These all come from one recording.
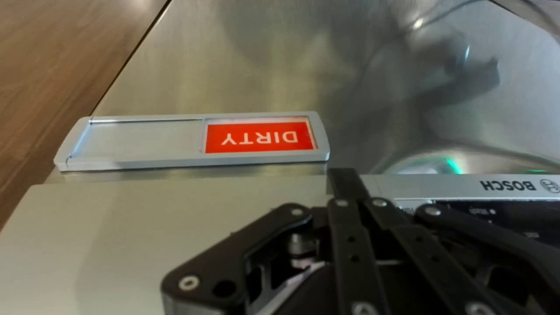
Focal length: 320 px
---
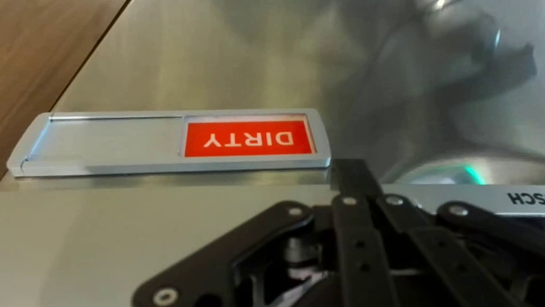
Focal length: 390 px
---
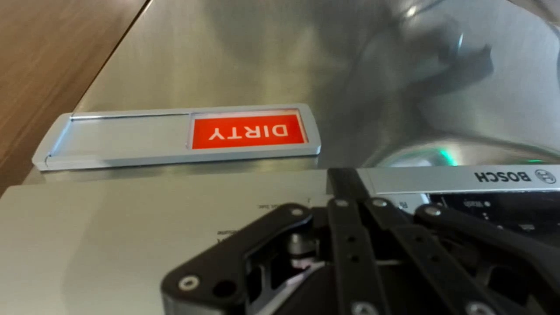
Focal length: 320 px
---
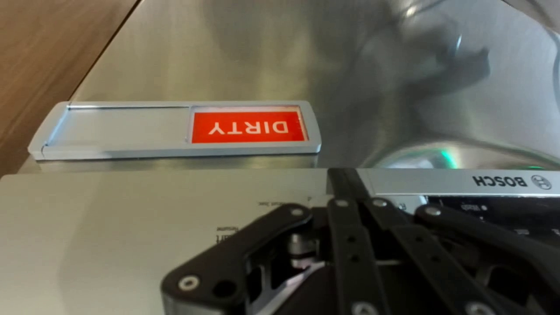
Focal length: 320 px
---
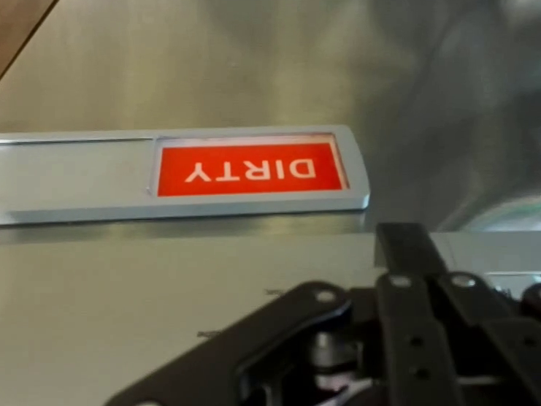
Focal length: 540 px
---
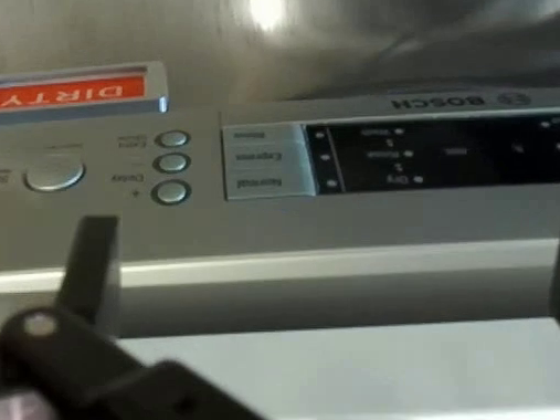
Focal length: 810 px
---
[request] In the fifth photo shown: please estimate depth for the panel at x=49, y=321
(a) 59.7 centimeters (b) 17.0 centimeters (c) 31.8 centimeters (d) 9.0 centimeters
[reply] (b)
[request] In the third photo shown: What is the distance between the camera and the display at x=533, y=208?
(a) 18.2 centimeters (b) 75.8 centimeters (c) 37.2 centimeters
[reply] (a)
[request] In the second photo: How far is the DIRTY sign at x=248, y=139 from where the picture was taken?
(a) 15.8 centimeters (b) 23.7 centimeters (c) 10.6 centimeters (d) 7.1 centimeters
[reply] (b)
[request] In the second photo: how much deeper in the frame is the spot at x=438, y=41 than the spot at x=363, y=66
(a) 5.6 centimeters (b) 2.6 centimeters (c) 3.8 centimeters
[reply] (a)
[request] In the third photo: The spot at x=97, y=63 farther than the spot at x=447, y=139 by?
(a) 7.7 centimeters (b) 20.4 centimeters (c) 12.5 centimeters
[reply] (a)
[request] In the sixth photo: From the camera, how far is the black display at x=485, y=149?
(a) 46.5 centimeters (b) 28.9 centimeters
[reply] (b)
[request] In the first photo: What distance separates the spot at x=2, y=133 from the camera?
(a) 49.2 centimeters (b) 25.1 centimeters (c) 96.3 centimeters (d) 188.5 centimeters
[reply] (b)
